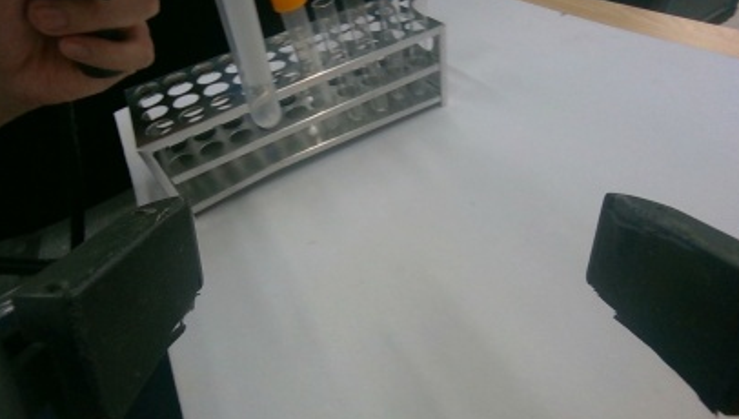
Which is at less depth: the spot at (403, 337) or the spot at (459, 124)? spot at (403, 337)
Between the spot at (117, 42) and the spot at (141, 217), which is at greater depth? spot at (117, 42)
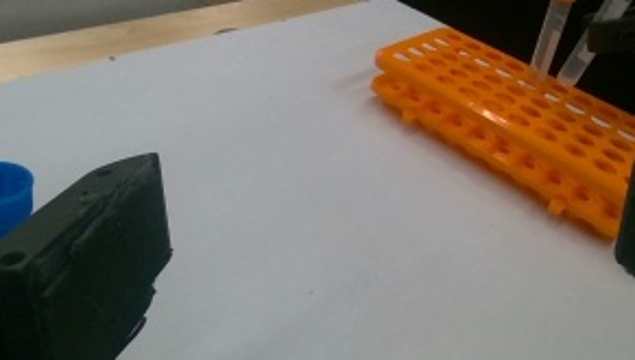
Which is at less depth: the spot at (258, 84) or the spot at (513, 118)? spot at (513, 118)
Between the spot at (544, 77) and the spot at (302, 46), which is at greater depth? spot at (302, 46)
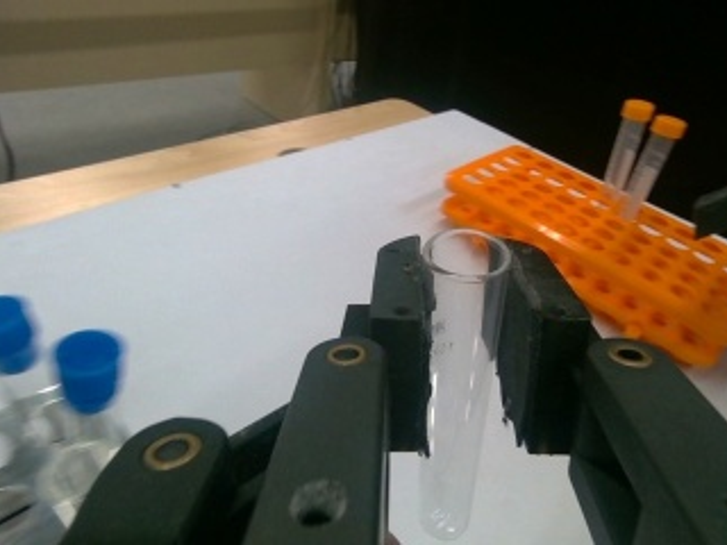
Which is at less depth: the spot at (48, 319) or the spot at (387, 280)? spot at (387, 280)
Between the spot at (591, 62) and the spot at (496, 434), which is at greater depth? spot at (591, 62)
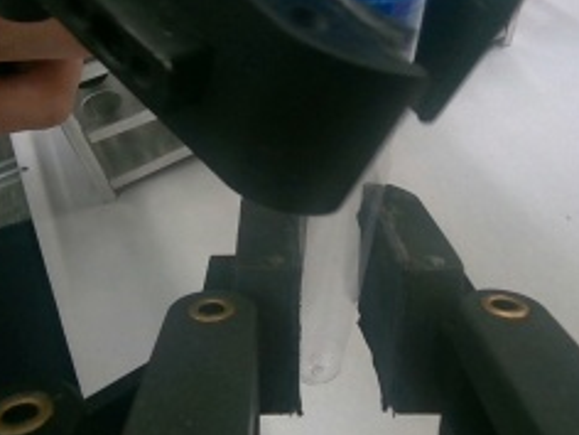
Which is at less depth: the spot at (30, 192) or the spot at (283, 379)? spot at (283, 379)
